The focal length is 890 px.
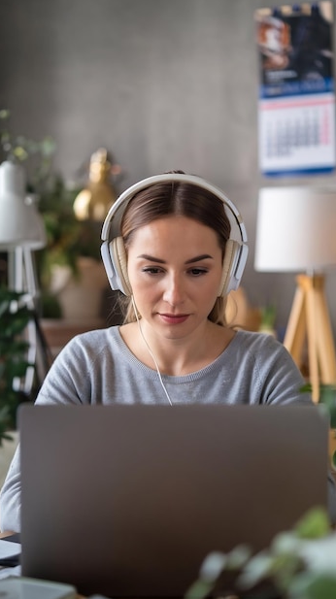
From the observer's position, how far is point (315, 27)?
14.2 feet

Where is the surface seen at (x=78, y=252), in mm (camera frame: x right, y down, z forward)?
(-467, -242, 4641)

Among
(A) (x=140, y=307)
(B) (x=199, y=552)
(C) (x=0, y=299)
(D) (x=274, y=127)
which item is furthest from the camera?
(D) (x=274, y=127)

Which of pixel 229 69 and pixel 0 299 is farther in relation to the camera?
pixel 229 69

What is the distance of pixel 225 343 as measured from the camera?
1.77 meters

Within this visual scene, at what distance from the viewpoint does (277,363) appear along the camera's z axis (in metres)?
1.72

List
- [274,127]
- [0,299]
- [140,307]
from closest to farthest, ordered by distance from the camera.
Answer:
[140,307] → [0,299] → [274,127]

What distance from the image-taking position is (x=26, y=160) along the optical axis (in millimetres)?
5087

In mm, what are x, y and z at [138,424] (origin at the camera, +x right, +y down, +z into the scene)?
(-31, 131, 934)

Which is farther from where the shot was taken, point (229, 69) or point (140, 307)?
point (229, 69)

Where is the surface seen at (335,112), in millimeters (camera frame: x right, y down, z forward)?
(809, -905, 4318)

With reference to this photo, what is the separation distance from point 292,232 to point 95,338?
185 cm

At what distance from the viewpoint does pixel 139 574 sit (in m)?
0.96

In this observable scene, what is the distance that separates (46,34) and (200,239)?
12.2ft

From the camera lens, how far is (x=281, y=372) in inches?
67.1

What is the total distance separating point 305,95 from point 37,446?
3.72m

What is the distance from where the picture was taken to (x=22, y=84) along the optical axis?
5.04 m

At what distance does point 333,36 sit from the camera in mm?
4311

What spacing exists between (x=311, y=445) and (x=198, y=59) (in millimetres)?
3947

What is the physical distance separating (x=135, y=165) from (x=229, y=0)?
0.97m

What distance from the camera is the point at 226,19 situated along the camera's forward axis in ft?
14.8

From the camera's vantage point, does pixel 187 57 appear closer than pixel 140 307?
No

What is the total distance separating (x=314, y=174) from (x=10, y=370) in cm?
206
